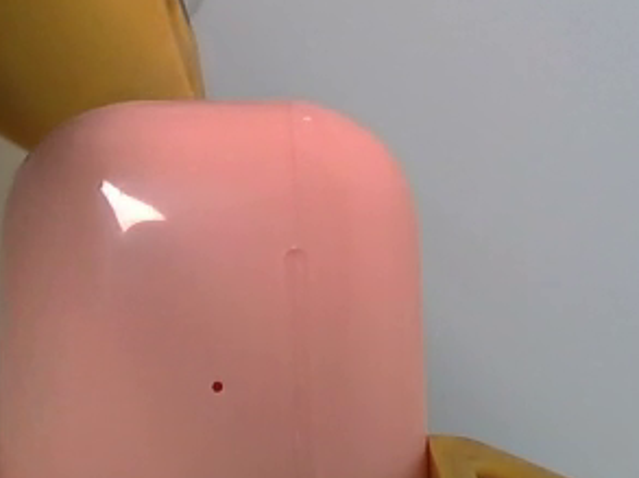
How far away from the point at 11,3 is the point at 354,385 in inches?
3.14

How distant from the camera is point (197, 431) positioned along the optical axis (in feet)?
0.257

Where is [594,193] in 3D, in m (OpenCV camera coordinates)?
(0.175, -0.030, 0.570)

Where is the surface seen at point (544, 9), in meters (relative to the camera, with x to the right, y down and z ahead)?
(0.145, -0.149, 0.563)

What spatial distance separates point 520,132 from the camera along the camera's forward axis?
0.588 m

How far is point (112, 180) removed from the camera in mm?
81

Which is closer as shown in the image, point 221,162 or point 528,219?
point 221,162

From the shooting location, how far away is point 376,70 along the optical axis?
2.085 ft

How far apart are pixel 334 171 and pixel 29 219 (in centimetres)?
3.1

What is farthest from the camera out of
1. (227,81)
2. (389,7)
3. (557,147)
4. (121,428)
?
(227,81)

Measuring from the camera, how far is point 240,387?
0.079 meters

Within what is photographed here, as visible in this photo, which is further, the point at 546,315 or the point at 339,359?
the point at 546,315

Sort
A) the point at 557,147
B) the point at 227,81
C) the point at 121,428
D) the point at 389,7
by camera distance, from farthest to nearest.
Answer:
1. the point at 227,81
2. the point at 389,7
3. the point at 557,147
4. the point at 121,428

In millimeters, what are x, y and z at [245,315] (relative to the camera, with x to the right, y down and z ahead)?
(-7, 7, 80)

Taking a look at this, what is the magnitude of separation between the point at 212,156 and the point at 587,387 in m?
0.557

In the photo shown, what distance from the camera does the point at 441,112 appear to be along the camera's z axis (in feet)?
2.016

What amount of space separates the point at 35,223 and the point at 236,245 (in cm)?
2.0

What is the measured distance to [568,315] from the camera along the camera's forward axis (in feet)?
1.953

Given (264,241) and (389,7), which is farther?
(389,7)

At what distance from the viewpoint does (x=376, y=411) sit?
0.082 meters

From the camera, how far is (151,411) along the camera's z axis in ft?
0.256

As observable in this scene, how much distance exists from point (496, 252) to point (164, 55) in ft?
1.662
